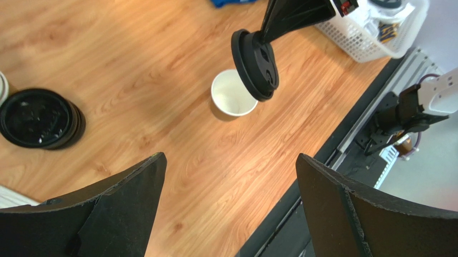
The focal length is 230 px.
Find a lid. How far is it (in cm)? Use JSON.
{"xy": [35, 109], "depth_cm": 34.5}
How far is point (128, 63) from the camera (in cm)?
47.5
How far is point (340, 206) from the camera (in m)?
0.089
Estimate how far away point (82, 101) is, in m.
0.435
